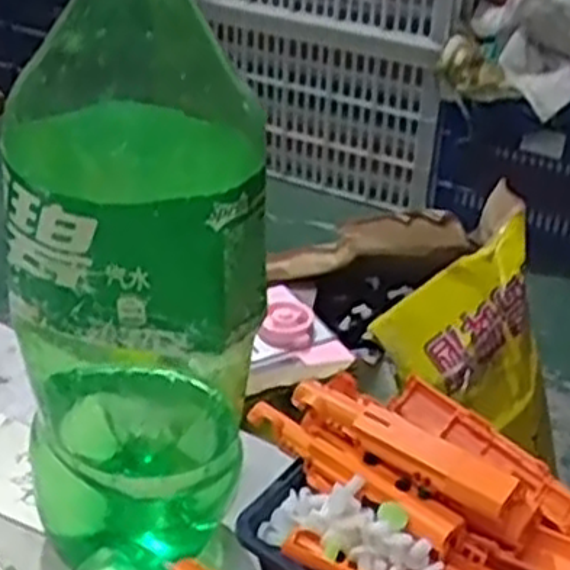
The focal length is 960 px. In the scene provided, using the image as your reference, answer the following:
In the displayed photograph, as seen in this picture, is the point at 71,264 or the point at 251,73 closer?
the point at 71,264

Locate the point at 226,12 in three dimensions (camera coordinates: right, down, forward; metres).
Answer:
(-0.115, -0.541, 1.911)

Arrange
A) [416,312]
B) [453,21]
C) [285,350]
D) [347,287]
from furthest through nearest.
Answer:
[453,21], [347,287], [285,350], [416,312]

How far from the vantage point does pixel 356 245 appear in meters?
0.821

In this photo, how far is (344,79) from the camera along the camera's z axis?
188.1 cm

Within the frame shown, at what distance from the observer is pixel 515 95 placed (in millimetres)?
1620

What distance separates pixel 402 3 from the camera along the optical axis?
1697mm

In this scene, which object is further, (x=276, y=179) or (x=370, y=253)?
(x=276, y=179)

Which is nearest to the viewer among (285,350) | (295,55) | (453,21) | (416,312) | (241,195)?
(241,195)

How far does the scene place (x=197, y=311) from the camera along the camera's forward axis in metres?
0.389

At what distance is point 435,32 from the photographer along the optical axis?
1.680 m

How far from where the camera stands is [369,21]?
1.764 m

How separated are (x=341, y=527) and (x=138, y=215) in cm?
16.8

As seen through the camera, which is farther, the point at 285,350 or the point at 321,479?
the point at 285,350

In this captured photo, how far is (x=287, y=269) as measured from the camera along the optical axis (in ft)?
2.775

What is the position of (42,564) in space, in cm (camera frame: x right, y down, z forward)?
(-12.1, 14.0, 47.4)

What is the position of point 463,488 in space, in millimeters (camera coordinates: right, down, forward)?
(79, 90, 431)

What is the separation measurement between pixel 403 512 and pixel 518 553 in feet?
0.182

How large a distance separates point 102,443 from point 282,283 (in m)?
0.354

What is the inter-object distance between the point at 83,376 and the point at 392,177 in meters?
1.517

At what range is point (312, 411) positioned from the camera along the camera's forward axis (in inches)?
18.76

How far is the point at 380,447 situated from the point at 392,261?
38.3 centimetres

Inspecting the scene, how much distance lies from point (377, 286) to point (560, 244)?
108.4 cm
